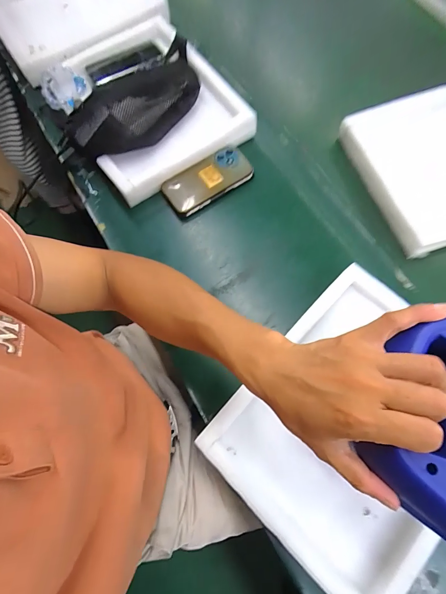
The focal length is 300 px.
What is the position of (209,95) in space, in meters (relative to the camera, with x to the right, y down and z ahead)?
(-0.025, -0.381, 0.565)

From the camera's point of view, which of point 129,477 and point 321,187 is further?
point 321,187

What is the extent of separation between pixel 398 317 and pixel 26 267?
0.307 meters

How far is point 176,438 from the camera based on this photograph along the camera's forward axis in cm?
49.1

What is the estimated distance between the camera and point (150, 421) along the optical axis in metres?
0.423

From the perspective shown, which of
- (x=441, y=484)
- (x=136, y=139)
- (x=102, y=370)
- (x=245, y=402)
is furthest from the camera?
(x=136, y=139)

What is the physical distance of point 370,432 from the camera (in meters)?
0.189

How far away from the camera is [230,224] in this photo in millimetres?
517

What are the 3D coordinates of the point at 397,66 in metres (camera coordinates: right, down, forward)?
(0.563, -0.745, 0.964)

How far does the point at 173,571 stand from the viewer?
1.576 feet

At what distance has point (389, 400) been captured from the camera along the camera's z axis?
7.58 inches

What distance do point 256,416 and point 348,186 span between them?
48.3cm

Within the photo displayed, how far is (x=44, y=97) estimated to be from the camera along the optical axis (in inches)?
23.75

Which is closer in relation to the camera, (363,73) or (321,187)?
(321,187)

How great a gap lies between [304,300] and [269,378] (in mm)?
289

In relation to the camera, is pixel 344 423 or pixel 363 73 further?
pixel 363 73

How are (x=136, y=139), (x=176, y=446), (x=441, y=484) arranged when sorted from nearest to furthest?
(x=441, y=484)
(x=176, y=446)
(x=136, y=139)

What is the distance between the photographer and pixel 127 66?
1.983 ft

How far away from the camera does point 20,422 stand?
0.203m

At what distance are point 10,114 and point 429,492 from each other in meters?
1.297

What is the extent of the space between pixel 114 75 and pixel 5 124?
0.591 meters

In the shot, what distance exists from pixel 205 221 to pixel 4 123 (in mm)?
897

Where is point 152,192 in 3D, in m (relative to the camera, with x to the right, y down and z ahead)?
(-0.129, -0.190, 0.543)
